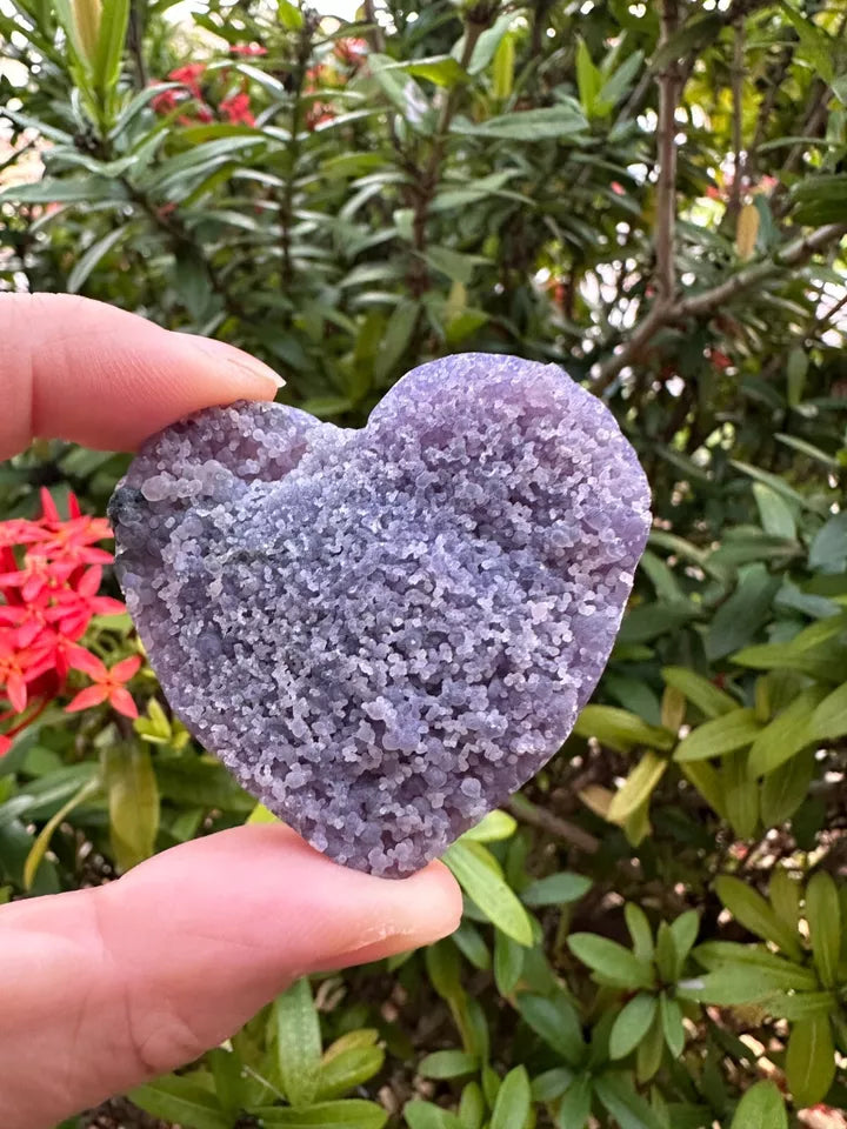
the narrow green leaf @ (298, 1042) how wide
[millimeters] 11 millimeters
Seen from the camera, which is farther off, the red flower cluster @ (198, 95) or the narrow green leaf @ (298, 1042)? the red flower cluster
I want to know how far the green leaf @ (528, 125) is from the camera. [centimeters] 35.7 centimeters
